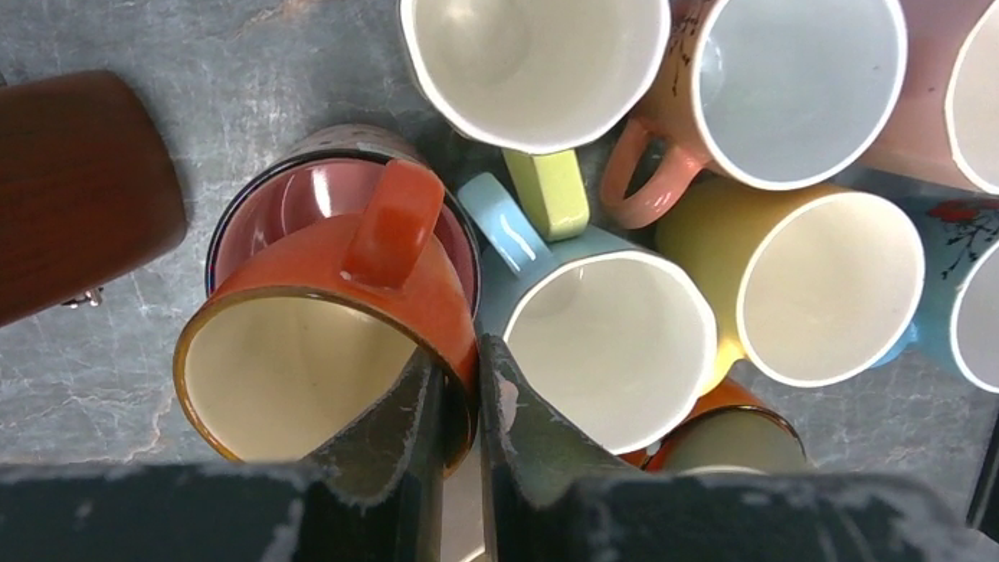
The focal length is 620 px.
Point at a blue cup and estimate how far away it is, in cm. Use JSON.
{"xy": [598, 313], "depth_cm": 29.2}
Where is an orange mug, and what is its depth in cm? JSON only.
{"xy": [301, 337], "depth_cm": 15.2}
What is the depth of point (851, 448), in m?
0.400
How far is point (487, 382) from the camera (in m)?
0.111
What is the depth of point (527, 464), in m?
0.076
